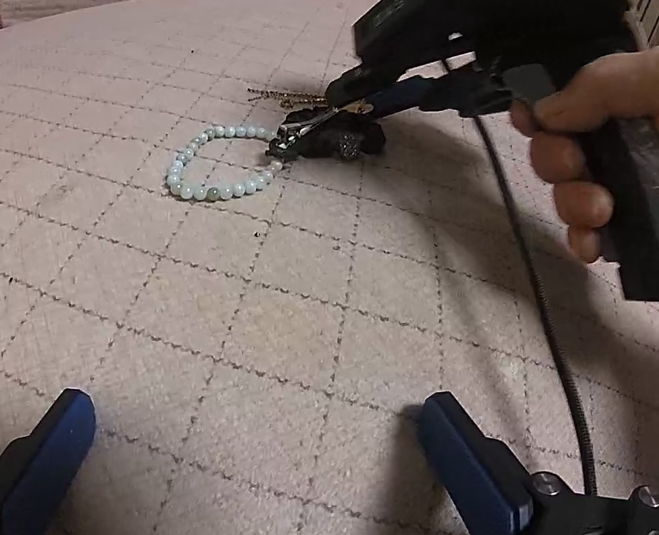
What's the depth to pixel x=518, y=2? Use cm. Format: JSON
=> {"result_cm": 11.8}
Work out how far pixel x=271, y=329 is from the camera's viewpoint. Use cm. Format: JSON
=> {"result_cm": 12.9}
What distance is pixel x=496, y=1 from the camera at? Use cm. Format: JSON
=> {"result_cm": 12.1}
For this image, determine the depth of pixel x=179, y=54. Use cm. Format: JSON
=> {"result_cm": 27.3}
How long would a straight line from pixel x=271, y=329 to pixel x=284, y=307 be? Use cm. Format: JSON
=> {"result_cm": 1.0}
